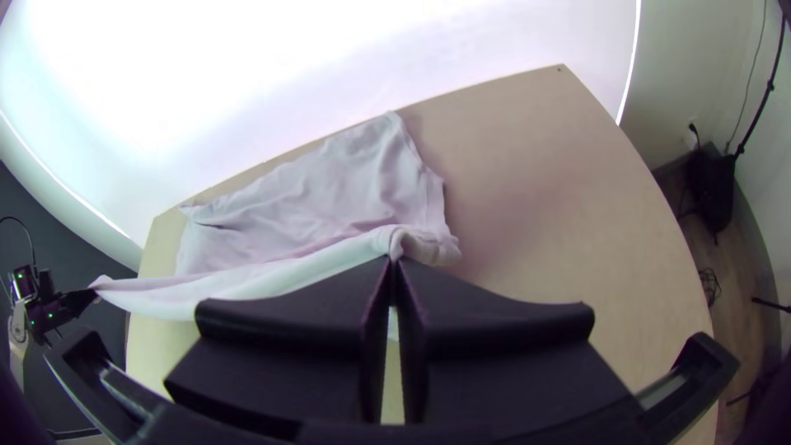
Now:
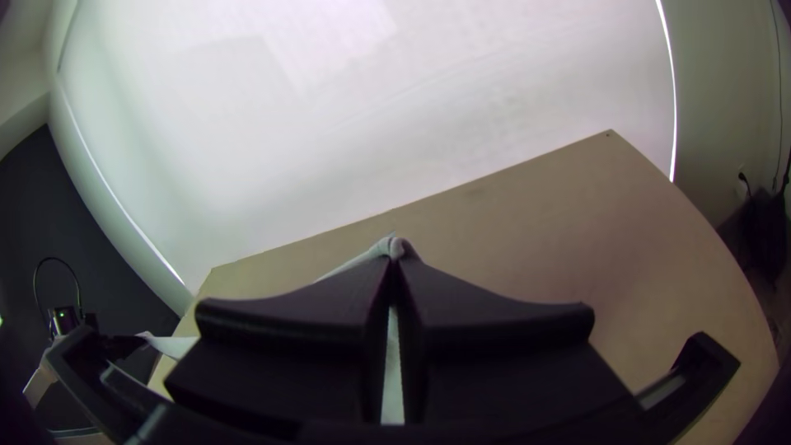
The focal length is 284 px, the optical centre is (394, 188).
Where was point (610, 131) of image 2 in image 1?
[562, 65]
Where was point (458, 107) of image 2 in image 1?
[397, 28]
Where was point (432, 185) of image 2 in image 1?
[368, 109]
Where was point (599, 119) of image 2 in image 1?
[551, 50]
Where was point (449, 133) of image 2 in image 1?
[386, 55]
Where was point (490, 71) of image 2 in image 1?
out of view
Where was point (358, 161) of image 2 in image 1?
[287, 88]
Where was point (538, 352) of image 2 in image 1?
on the gripper
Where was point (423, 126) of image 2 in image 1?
[357, 49]
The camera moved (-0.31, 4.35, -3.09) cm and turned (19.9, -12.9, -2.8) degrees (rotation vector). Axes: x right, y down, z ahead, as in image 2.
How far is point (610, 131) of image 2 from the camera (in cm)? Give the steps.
Same point in image 1: (562, 65)
Lens distortion: too large to triangulate
Depth: about 42.3 cm
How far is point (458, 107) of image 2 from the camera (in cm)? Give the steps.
Same point in image 1: (397, 28)
Lens distortion: too large to triangulate
Depth: about 49.8 cm
